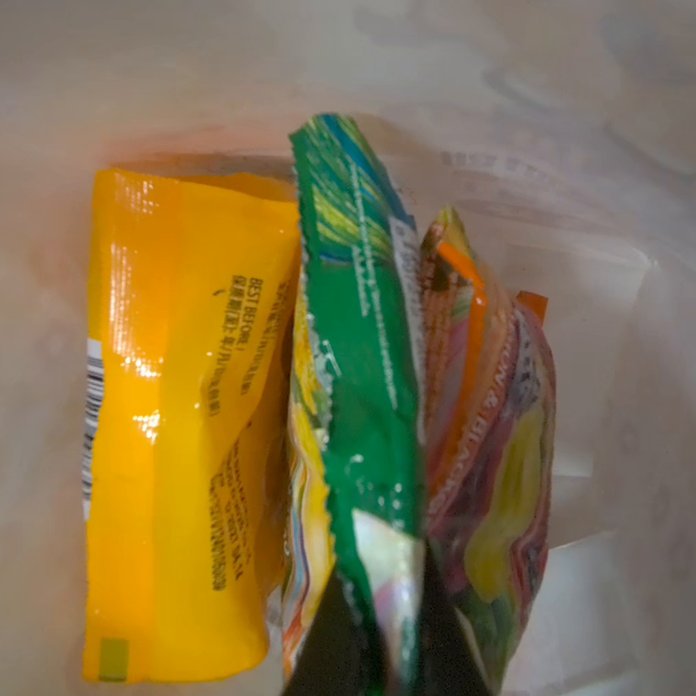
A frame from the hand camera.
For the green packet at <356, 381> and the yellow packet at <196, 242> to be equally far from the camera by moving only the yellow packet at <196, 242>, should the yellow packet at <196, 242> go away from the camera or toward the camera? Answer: toward the camera
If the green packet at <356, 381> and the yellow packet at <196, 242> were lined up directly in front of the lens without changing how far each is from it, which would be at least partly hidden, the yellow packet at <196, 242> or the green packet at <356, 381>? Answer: the yellow packet
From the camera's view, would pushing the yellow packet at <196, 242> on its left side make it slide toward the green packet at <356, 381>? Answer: yes
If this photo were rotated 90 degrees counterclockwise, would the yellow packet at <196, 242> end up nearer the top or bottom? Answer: bottom
